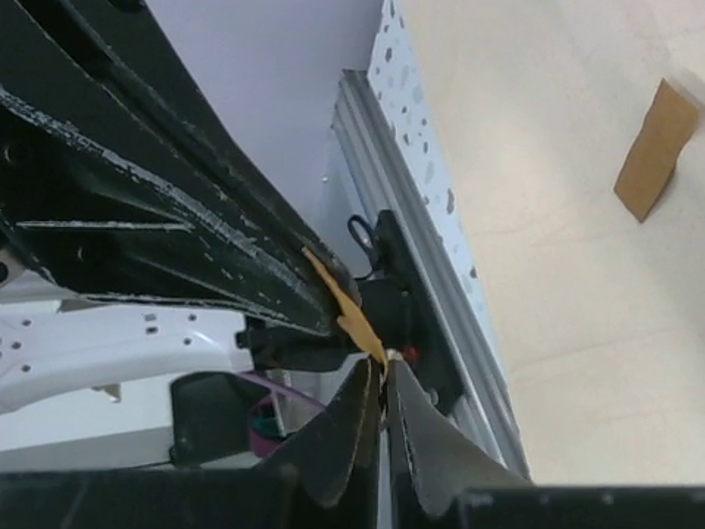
[request] how long the brown tag located at (x=670, y=121) is (cm)?
[reply] About 5.3 cm.
